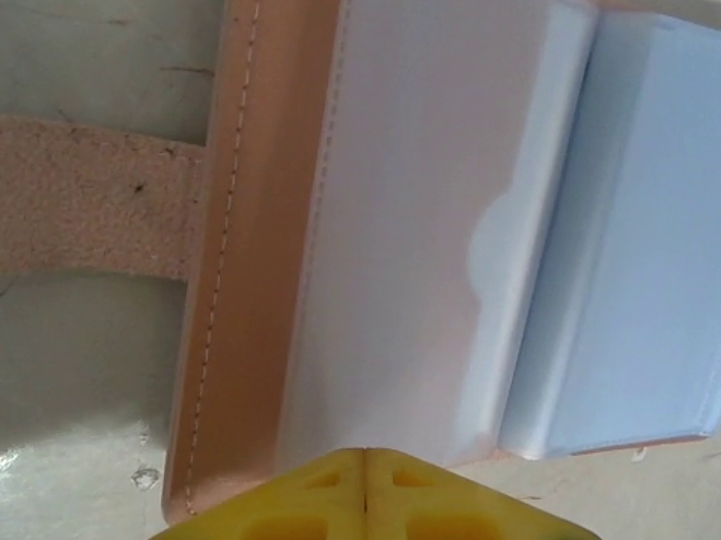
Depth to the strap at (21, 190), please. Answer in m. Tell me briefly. 0.083m.
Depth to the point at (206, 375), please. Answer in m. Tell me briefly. 0.093m.
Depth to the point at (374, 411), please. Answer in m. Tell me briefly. 0.113m.
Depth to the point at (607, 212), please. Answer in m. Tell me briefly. 0.120m.
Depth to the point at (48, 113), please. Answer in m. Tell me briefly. 0.085m.
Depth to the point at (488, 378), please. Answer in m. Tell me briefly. 0.127m.
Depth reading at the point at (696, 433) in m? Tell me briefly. It's 0.158m away.
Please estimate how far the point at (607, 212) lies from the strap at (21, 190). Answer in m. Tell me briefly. Around 0.105m, point to point.
